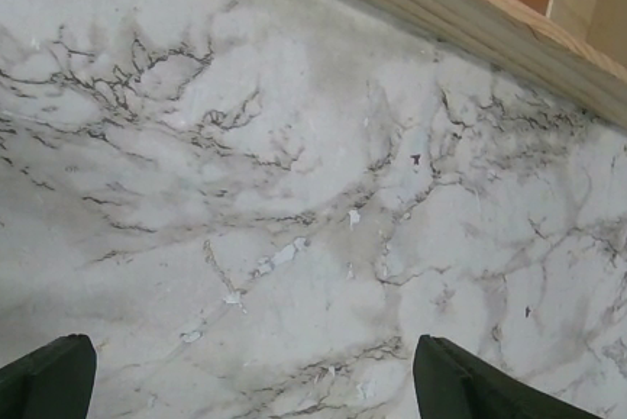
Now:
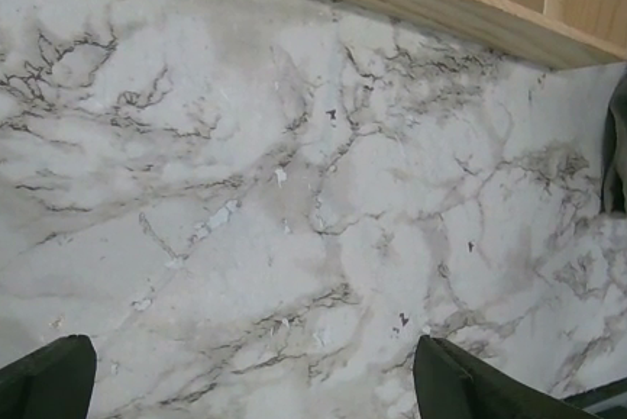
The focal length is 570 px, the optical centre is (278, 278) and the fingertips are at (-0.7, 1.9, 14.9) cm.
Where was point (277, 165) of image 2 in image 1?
[352, 206]
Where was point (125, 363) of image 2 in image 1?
[163, 396]
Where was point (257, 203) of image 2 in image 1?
[325, 244]
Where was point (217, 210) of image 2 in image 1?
[284, 247]
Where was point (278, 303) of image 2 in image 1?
[328, 350]
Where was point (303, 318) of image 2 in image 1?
[350, 368]
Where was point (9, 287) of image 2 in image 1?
[57, 304]
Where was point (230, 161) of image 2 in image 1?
[306, 196]
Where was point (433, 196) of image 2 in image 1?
[500, 256]
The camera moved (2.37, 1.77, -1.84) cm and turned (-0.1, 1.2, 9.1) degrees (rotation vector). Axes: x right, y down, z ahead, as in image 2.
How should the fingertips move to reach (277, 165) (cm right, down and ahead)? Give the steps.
In image 1: (352, 206)
Lens distortion: small
Corrected for the turn = (352, 206) rotated by (0.1, -1.2, -9.1) degrees = (328, 195)
Disparity in x = 328 - 277 = 51 px
Pixels from centre = 328 - 278 = 50 px
Depth = (focal length × move right - pixels from centre × move ahead) / disparity = (570 × 2.37 - 50 × (-1.84)) / 51 = (1350.9 - (-92)) / 51 = 1442.9 / 51 = 28.3 cm
Right of the camera = (x - centre x) × depth / focal length = (277 - 278) × 28.3 / 570 = 0.0 cm
Down from the camera = (y - centre y) × depth / focal length = (165 - 278) × 28.3 / 570 = -5.6 cm
From the fingertips = (right, down, depth) - fingertips = (0.0, -5.6, 28.3) - (-0.7, 1.9, 14.9) = (0.7, -7.5, 13.4) cm
Between the fingers? no
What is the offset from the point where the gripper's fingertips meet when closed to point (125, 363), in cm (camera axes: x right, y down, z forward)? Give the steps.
In image 1: (163, 396)
Lens distortion: small
Corrected for the turn = (163, 396) rotated by (0.1, -1.2, -9.1) degrees = (171, 413)
Disparity in y = 413 - 363 = 50 px
Pixels from centre = 413 - 278 = 135 px
Depth = (focal length × move down - pixels from centre × move ahead) / disparity = (570 × 1.77 - 135 × (-1.84)) / 50 = (1008.9 - (-248.4)) / 50 = 1257.3 / 50 = 25.1 cm
Right of the camera = (x - centre x) × depth / focal length = (125 - 278) × 25.1 / 570 = -6.7 cm
Down from the camera = (y - centre y) × depth / focal length = (363 - 278) × 25.1 / 570 = 3.7 cm
From the fingertips = (right, down, depth) - fingertips = (-6.7, 3.7, 25.1) - (-0.7, 1.9, 14.9) = (-6.0, 1.8, 10.2) cm
Between the fingers? no
